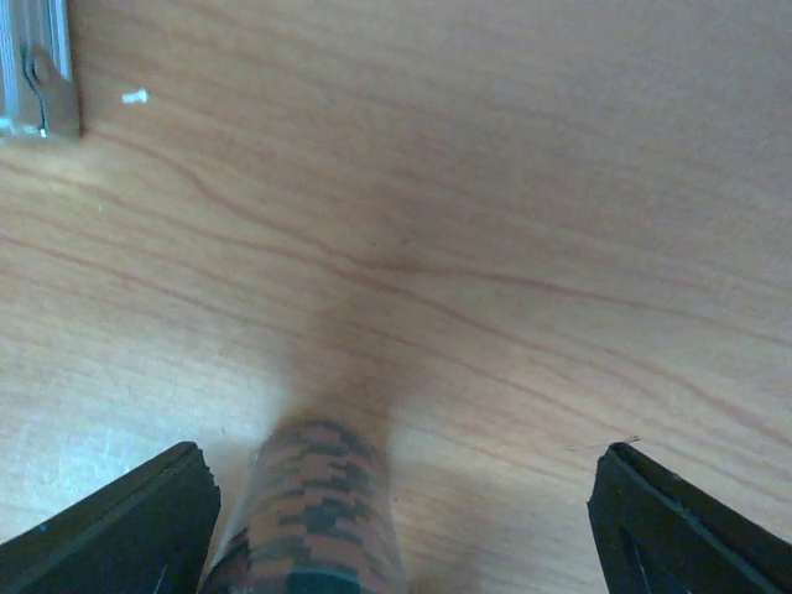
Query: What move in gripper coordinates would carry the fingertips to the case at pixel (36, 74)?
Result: You'd move 3.4 inches to the left, 2.7 inches up and 2.0 inches forward.
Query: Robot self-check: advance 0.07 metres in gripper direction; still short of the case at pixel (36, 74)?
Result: No
